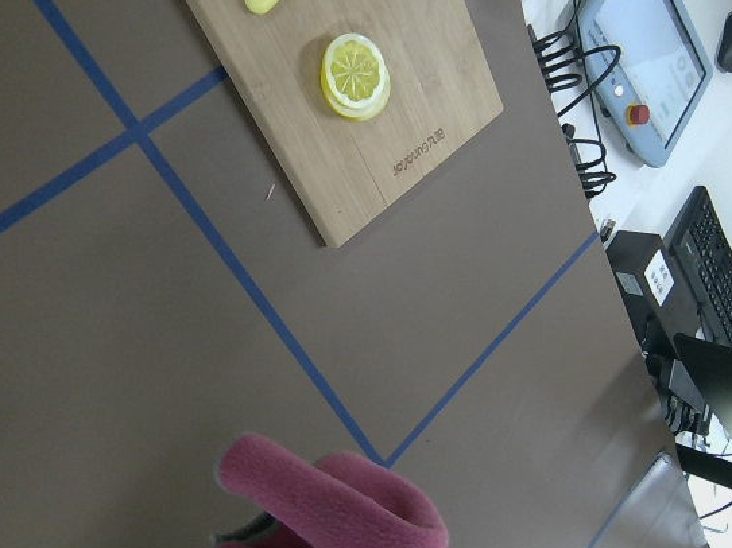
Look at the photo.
- Who's farther from the camera here, the spot at pixel column 62, row 291 or the spot at pixel column 425, row 366?
- the spot at pixel column 425, row 366
- Who's farther from the camera here, the spot at pixel column 165, row 202 or the spot at pixel column 545, row 458?
- the spot at pixel column 545, row 458
- Who's farther from the camera here, the spot at pixel column 491, row 252 or the spot at pixel column 690, row 103?
- the spot at pixel column 690, row 103
- What's the range from the camera to the spot at pixel column 364, row 426?
- 60.8 centimetres
- Checking: how far is the spot at pixel column 690, row 103 from the spot at pixel column 62, row 291?
- 96.1 centimetres
- Checking: how far is the spot at pixel column 364, row 426 from the spot at pixel column 545, row 458?
- 29.9 centimetres
